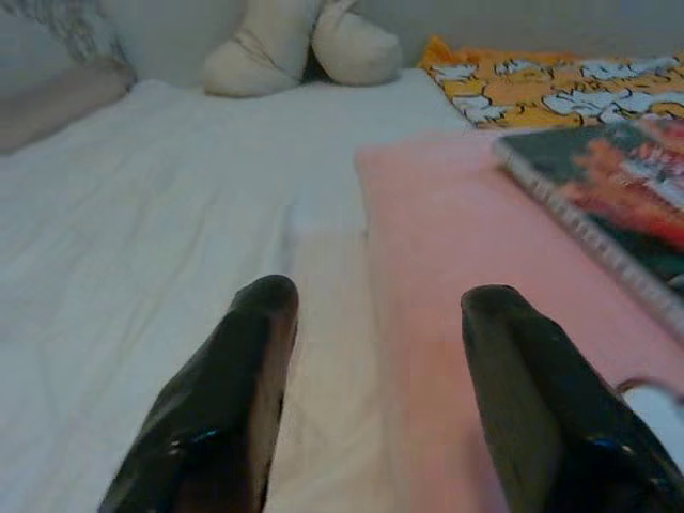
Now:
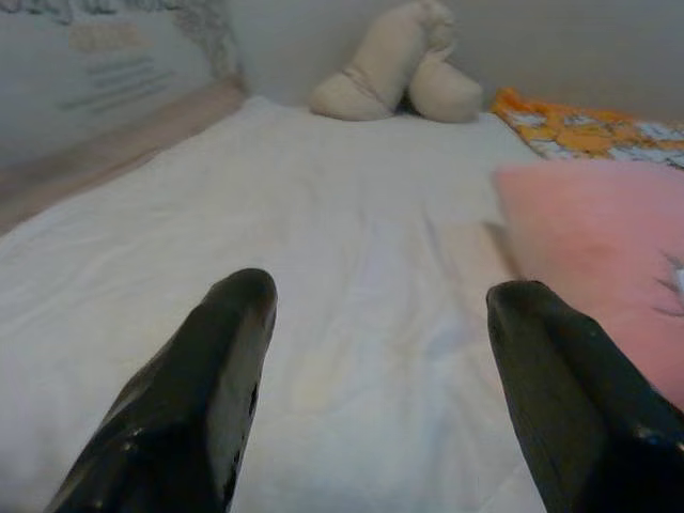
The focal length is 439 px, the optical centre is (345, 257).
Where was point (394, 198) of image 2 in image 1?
[249, 203]
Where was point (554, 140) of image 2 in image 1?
[481, 94]
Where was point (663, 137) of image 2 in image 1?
[609, 75]
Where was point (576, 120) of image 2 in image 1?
[511, 65]
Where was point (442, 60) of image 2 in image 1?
[346, 10]
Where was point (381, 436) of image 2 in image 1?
out of view
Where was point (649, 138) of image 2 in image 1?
[593, 78]
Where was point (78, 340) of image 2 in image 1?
out of view
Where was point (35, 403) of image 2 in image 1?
out of view
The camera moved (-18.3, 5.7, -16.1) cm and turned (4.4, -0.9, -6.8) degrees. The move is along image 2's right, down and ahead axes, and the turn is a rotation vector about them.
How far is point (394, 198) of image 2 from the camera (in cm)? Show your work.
Same point in image 1: (249, 203)
Lens distortion: small
Corrected for the turn = (249, 203) rotated by (-4.4, 0.9, 6.8) degrees = (262, 227)
Parallax in x = 262 − 394 = -132 px
Pixels from centre = 262 − 345 = -83 px
Depth = (focal length × move right − pixels from centre × move ahead) / parallax = (439 × (-18.3) − (-83) × (-16.1)) / (-132) = (-8033.7 − 1336.3) / (-132) = -9370 / (-132) = 71.0 cm
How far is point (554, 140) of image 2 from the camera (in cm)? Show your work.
Same point in image 1: (481, 94)
Lens distortion: small
Corrected for the turn = (481, 94) rotated by (-4.4, 0.9, 6.8) degrees = (501, 148)
Parallax in x = 501 − 554 = -53 px
Pixels from centre = 501 − 345 = 156 px
Depth = (focal length × move right − pixels from centre × move ahead) / parallax = (439 × (-18.3) − 156 × (-16.1)) / (-53) = (-8033.7 − (-2511.6)) / (-53) = -5522.1 / (-53) = 104.2 cm
